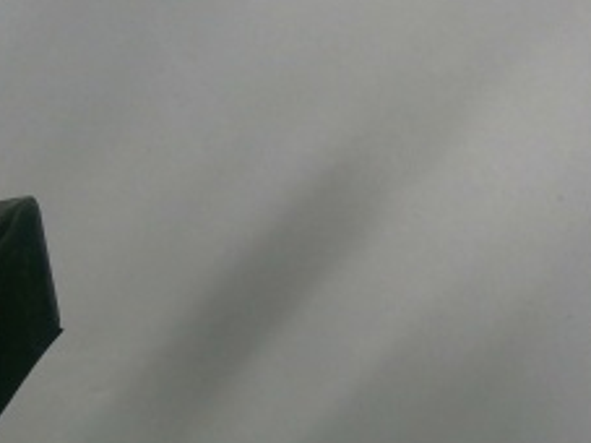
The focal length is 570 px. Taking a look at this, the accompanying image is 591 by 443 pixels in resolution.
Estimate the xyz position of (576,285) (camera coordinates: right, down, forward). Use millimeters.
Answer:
(90, 20, 177)

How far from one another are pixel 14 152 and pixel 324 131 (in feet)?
0.289

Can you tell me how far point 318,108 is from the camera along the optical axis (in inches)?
6.54

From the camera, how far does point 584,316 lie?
0.178 meters

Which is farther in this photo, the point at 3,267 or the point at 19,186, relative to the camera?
the point at 19,186

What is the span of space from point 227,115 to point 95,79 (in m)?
0.038

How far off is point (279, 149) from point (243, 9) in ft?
0.132

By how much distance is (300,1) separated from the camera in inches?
6.41

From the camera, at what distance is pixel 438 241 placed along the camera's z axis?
0.173 m

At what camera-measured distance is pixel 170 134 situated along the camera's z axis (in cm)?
16.4

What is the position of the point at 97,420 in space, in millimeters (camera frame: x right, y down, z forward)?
(-61, 61, 172)

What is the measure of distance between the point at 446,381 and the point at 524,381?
0.026m

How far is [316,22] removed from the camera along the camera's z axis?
16.4 centimetres

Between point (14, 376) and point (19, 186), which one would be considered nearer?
point (14, 376)

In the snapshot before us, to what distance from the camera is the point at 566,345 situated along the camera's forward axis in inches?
7.03

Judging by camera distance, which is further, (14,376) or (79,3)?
(79,3)

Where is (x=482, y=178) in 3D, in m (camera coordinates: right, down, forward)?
(0.057, -0.013, 0.171)

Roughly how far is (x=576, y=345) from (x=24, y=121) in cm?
18.1

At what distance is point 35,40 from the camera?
159mm

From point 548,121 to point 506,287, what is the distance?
0.052 metres

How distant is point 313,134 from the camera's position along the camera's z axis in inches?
6.57
